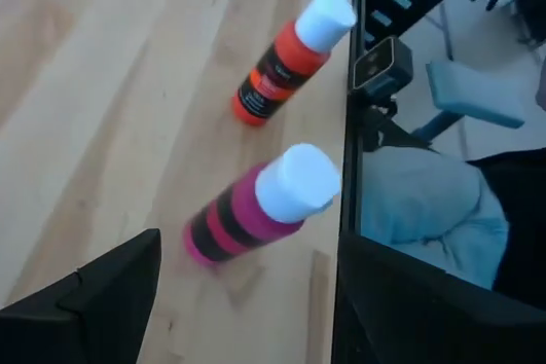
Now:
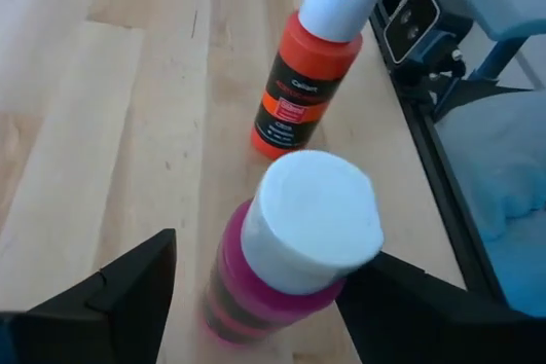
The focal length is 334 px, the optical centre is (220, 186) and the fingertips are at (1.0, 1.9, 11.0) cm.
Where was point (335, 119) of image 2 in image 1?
[296, 106]
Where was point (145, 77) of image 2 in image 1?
[166, 21]
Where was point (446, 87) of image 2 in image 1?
[380, 120]
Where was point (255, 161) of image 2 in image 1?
[230, 118]
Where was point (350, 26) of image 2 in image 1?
[325, 43]
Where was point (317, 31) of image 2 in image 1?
[304, 39]
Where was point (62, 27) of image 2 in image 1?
out of view
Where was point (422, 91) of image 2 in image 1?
[363, 115]
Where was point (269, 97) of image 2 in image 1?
[256, 72]
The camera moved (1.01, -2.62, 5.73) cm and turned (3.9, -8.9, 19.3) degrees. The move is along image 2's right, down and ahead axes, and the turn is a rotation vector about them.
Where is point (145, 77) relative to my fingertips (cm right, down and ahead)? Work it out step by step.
Same point in image 1: (166, 21)
Lens distortion: small
Corrected for the turn = (166, 21) rotated by (-3.9, 8.9, -19.3) degrees = (173, 69)
Disparity in x = 173 - 145 = 28 px
Pixels from centre = 173 - 220 = -47 px
Depth = (focal length * move right - pixels from centre * move ahead) / disparity = (334 * 1.01 - (-47) * 5.73) / 28 = (337.34 - (-269.31)) / 28 = 606.65 / 28 = 21.7 cm
Right of the camera = (x - centre x) * depth / focal length = (145 - 220) * 21.7 / 334 = -4.9 cm
Down from the camera = (y - centre y) * depth / focal length = (77 - 186) * 21.7 / 334 = -7.1 cm
From the fingertips = (right, down, depth) - fingertips = (-4.9, -7.1, 21.7) - (1.0, 1.9, 11.0) = (-5.9, -9.0, 10.7) cm
Between the fingers? no
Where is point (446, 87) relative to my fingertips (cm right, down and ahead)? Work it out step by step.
Same point in image 1: (380, 120)
Lens distortion: small
Corrected for the turn = (380, 120) rotated by (-3.9, 8.9, -19.3) degrees = (414, 77)
Disparity in x = 414 - 446 = -32 px
Pixels from centre = 414 - 220 = 194 px
Depth = (focal length * move right - pixels from centre * move ahead) / disparity = (334 * 1.01 - 194 * 5.73) / (-32) = (337.34 - 1111.62) / (-32) = -774.28 / (-32) = 24.2 cm
Right of the camera ≈ 16.6 cm
Down from the camera ≈ -7.2 cm
From the fingertips = (right, down, depth) - fingertips = (16.6, -7.2, 24.2) - (1.0, 1.9, 11.0) = (15.6, -9.1, 13.2) cm
Between the fingers? no
